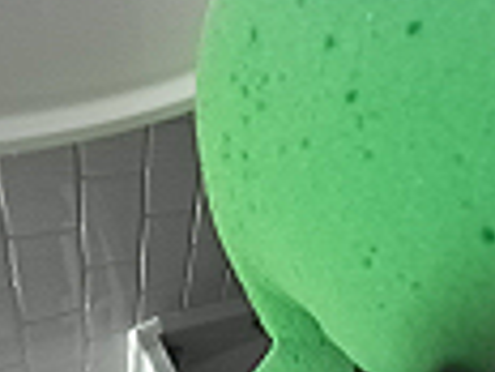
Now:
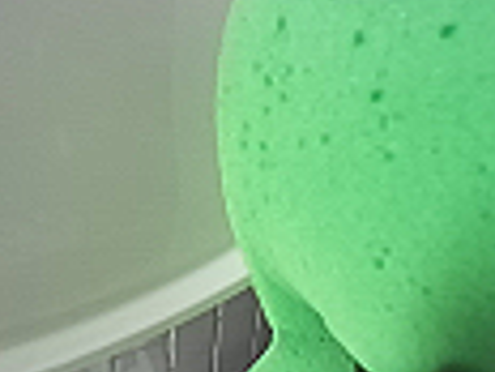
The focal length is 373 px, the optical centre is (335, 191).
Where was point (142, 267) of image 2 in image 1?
[77, 77]
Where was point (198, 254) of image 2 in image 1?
[137, 77]
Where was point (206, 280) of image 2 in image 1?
[143, 101]
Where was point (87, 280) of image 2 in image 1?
[16, 77]
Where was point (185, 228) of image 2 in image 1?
[124, 47]
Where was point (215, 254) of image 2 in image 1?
[155, 81]
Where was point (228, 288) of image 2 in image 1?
[164, 110]
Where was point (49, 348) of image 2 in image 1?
out of view
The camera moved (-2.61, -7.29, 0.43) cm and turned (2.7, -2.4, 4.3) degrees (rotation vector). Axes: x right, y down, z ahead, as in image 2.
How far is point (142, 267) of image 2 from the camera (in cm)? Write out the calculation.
Same point in image 1: (77, 77)
Lens distortion: small
With the camera's turn undone = (77, 77) rotated by (-2.7, 2.4, -4.3) degrees = (95, 117)
Disparity in y = 117 - 267 = -150 px
Pixels from centre = 117 - 191 = -74 px
Depth = (focal length * move down - pixels from centre * move ahead) / disparity = (373 * (-7.29) - (-74) * 0.43) / (-150) = (-2719.17 - (-31.82)) / (-150) = -2687.35 / (-150) = 17.9 cm
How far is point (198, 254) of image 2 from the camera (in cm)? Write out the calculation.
Same point in image 1: (137, 77)
Lens distortion: small
With the camera's turn undone = (137, 77) rotated by (-2.7, 2.4, -4.3) degrees = (152, 112)
Disparity in y = 112 - 254 = -142 px
Pixels from centre = 112 - 191 = -79 px
Depth = (focal length * move down - pixels from centre * move ahead) / disparity = (373 * (-7.29) - (-79) * 0.43) / (-142) = (-2719.17 - (-33.97)) / (-142) = -2685.2 / (-142) = 18.9 cm
